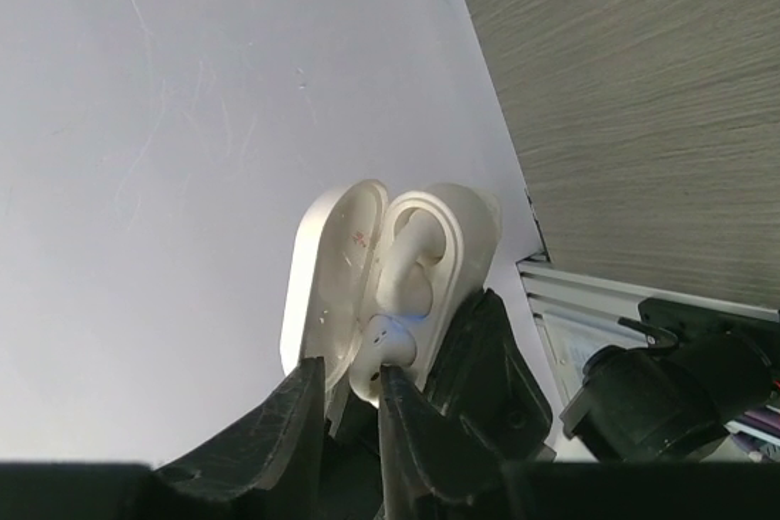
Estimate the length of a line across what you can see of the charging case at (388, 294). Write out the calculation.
True size ~ 4.3 cm
Edge pixels: (290, 280), (457, 305)
Apparent size = sqrt((457 - 290)**2 + (305 - 280)**2) = 169 px
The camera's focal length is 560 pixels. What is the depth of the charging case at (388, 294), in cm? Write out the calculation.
Distance = focal length * true size / apparent size = 560 * 4.3 / 169 = 14.2 cm
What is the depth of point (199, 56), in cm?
56.2
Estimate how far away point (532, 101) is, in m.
0.523
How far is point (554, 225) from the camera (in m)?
0.584
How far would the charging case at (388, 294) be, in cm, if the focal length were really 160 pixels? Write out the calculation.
Distance = focal length * true size / apparent size = 160 * 4.3 / 169 = 4.1 cm
